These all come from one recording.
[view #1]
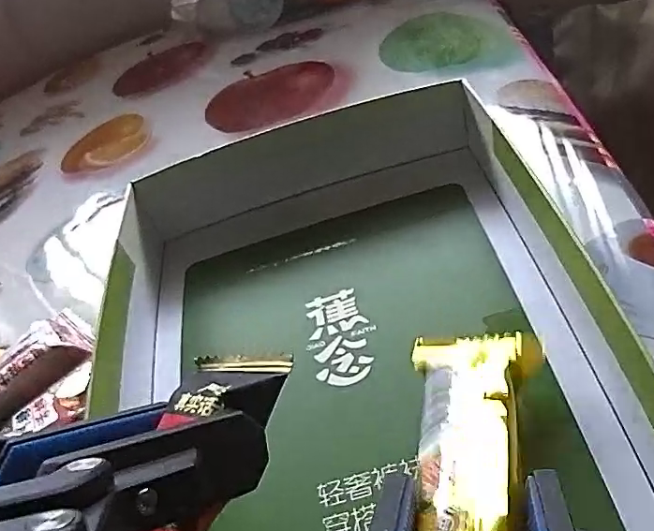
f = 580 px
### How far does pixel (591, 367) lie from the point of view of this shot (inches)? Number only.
6.1

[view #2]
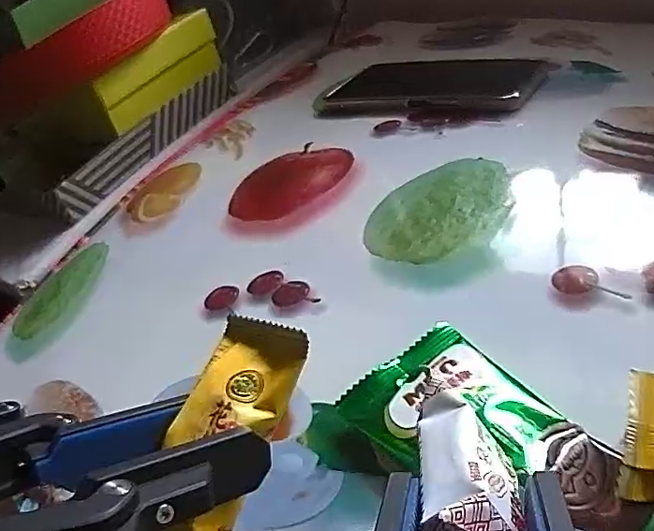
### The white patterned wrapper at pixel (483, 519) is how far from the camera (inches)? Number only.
3.8

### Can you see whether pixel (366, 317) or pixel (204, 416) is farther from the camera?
pixel (366, 317)

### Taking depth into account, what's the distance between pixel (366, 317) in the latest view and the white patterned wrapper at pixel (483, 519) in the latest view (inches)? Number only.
6.0

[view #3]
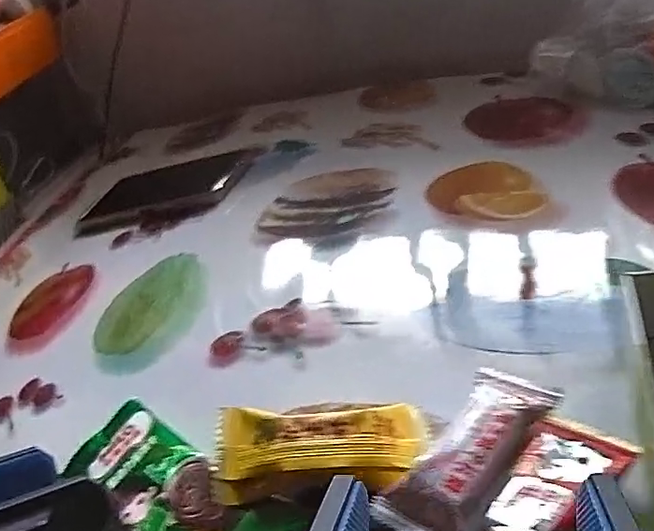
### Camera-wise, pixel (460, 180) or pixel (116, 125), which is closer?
pixel (460, 180)

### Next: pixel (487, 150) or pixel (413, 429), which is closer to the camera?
pixel (413, 429)

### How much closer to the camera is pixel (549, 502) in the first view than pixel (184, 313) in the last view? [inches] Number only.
9.4

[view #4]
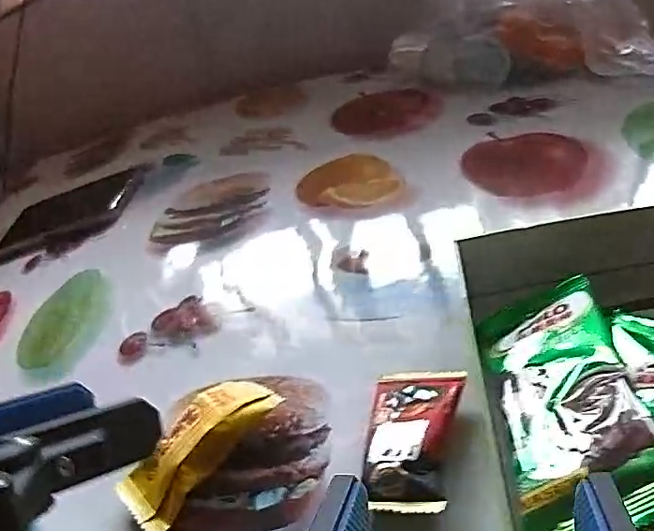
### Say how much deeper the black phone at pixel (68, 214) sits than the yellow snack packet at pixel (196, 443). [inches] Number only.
10.1

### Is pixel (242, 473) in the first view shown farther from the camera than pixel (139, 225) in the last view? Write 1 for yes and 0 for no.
0

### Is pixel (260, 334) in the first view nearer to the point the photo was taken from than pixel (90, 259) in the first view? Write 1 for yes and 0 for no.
1

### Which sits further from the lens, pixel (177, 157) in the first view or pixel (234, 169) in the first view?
pixel (177, 157) in the first view

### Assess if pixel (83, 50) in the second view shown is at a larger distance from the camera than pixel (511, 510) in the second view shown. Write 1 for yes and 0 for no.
1

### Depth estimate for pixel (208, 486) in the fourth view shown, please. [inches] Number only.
9.1

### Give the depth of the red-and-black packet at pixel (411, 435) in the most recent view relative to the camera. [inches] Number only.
8.1

